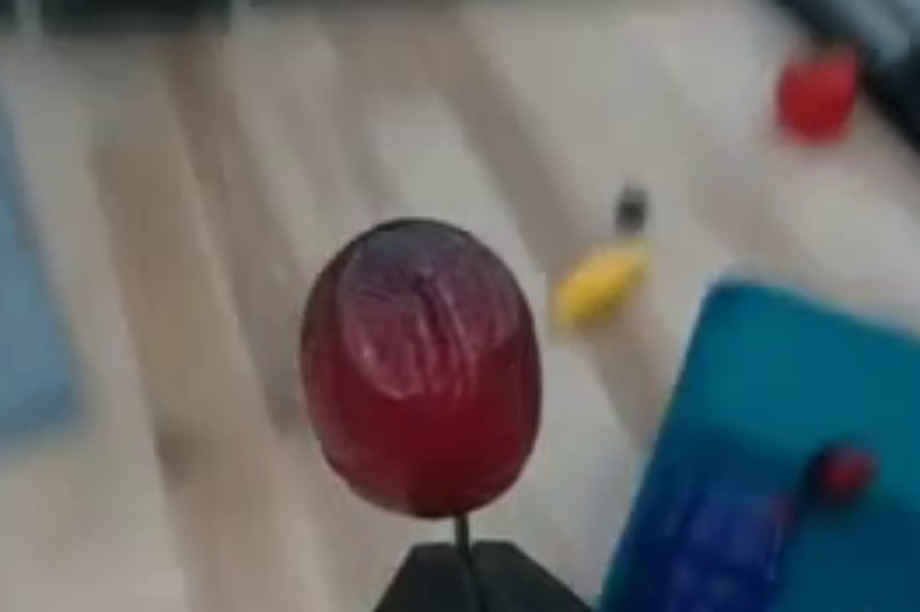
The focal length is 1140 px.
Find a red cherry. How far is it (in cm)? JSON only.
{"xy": [820, 82], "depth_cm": 55.5}
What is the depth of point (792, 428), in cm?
42.5
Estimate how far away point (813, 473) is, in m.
0.42
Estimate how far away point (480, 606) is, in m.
0.09
